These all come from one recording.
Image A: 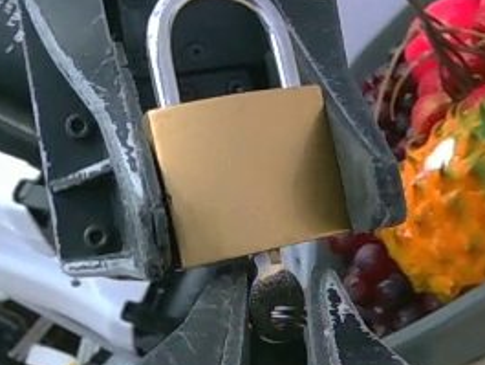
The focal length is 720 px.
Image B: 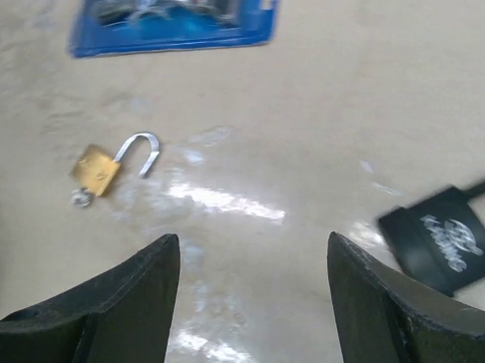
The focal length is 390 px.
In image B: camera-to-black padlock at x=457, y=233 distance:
20.4 cm
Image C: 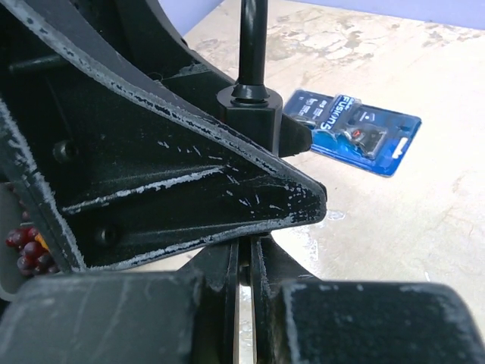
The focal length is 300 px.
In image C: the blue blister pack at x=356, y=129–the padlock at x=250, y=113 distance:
34.7 cm
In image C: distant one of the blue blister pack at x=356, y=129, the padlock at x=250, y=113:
The blue blister pack
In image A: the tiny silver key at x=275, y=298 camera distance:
13.8 cm
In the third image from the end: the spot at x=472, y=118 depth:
36.2 cm
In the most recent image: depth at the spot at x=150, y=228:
10.1 cm
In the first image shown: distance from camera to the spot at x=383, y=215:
13.1 cm
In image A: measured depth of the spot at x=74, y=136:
19.4 cm
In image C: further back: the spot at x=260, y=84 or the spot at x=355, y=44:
The spot at x=355, y=44
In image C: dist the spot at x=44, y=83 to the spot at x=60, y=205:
3.5 cm
